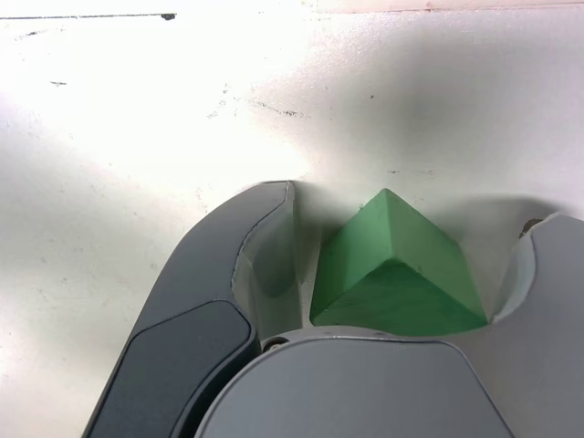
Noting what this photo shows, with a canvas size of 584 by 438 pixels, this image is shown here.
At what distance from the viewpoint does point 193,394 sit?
0.196 ft

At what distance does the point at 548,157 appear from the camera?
114mm

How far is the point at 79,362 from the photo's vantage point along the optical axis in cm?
23.9

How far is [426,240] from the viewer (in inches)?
4.82

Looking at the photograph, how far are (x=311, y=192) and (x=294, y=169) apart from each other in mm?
11

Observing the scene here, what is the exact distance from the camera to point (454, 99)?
0.11 meters

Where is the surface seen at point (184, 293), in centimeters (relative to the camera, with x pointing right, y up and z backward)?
(-2.3, -1.6, -7.9)

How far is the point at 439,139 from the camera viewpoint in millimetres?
117

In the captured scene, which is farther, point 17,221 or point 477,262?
point 17,221

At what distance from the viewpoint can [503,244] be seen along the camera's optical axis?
13.3 cm

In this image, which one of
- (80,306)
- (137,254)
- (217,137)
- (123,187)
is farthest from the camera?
(80,306)

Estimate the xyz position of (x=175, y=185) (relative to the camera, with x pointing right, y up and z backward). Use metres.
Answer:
(-0.047, 0.014, -0.146)

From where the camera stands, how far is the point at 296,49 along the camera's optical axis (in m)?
0.11

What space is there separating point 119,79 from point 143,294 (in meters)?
0.11

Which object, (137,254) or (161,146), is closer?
(161,146)

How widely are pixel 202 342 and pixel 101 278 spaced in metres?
0.14

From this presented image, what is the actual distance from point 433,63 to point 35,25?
0.432 feet

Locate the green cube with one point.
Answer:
(395, 273)
